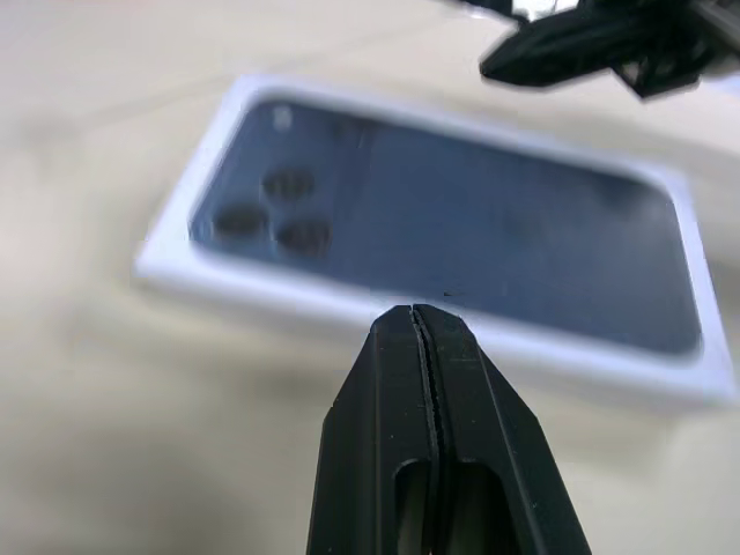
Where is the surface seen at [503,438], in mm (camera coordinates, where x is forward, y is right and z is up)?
(60, 18, -21)

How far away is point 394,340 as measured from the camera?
76 millimetres

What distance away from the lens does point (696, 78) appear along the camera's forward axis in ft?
0.64

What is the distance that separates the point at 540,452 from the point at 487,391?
11 mm

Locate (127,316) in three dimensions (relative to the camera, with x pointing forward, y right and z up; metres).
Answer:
(0.143, -0.076, -0.011)

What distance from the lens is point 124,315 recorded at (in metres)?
0.14

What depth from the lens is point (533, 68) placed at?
196 millimetres

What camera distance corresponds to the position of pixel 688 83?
0.647 ft

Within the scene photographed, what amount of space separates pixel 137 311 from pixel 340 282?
0.218 ft

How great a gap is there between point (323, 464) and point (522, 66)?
19.2 centimetres

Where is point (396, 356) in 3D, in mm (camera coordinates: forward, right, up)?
(71, 4, -12)

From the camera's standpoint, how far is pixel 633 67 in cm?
19.8

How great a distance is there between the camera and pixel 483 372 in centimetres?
7.0

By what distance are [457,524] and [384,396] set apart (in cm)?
1.9

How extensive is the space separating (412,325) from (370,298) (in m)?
0.05

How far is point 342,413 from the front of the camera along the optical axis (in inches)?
2.61

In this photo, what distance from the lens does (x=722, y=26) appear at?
171 mm

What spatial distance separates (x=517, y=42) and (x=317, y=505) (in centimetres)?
20.5
